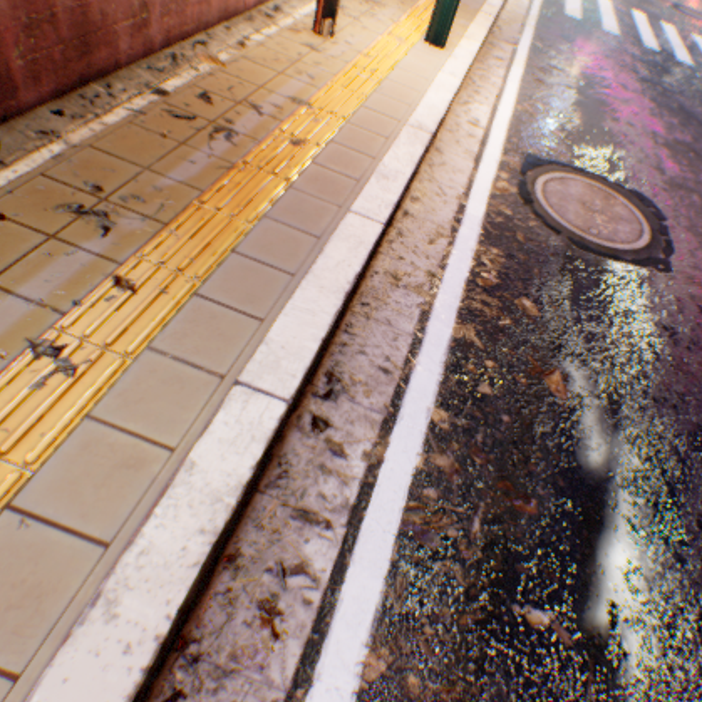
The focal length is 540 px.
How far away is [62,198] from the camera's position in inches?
105

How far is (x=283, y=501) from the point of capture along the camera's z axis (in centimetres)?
213

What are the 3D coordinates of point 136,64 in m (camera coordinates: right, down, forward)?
(-1.40, -1.91, 3.56)

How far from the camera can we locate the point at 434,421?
253cm

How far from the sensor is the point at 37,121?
2.95 metres

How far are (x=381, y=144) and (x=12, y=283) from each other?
243 cm

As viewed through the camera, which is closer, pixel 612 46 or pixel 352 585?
pixel 352 585

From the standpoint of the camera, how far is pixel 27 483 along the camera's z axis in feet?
5.95

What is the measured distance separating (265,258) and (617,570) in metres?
2.11

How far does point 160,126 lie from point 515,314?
7.90 ft

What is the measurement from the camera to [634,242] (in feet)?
13.3

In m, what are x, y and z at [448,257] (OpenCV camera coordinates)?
(0.64, -0.61, 3.38)

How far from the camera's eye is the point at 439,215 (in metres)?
3.65

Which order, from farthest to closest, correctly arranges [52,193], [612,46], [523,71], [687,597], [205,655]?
1. [612,46]
2. [523,71]
3. [52,193]
4. [687,597]
5. [205,655]

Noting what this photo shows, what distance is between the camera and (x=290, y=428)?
7.66 feet

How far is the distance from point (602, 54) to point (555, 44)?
3.06 ft

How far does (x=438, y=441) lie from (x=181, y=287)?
1339mm

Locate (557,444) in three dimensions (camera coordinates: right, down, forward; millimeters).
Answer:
(1021, 454, 2590)

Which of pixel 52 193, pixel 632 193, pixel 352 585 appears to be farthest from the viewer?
pixel 632 193

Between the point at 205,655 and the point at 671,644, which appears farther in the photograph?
the point at 671,644

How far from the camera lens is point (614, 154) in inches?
202

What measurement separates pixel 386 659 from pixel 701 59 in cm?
1193
